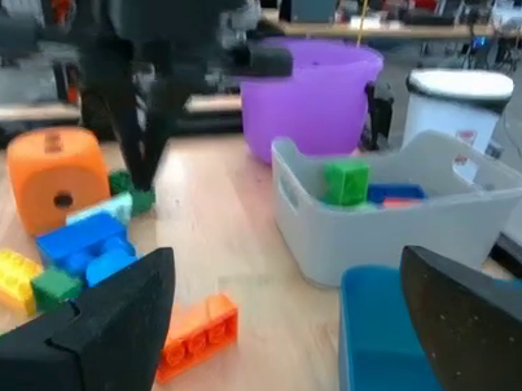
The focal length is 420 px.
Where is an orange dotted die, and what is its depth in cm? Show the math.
Pixel: (57, 170)
Edges: (12, 189), (105, 165)
Apparent size = √((105 − 12)² + (189 − 165)²) = 96 px
Physical size ≈ 8.1 cm
Depth = focal length × physical size ÷ apparent size = 420 × 8.1 ÷ 96 = 35.4 cm
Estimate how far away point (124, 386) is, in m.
0.07
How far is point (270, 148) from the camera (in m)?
0.51
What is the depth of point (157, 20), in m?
0.19
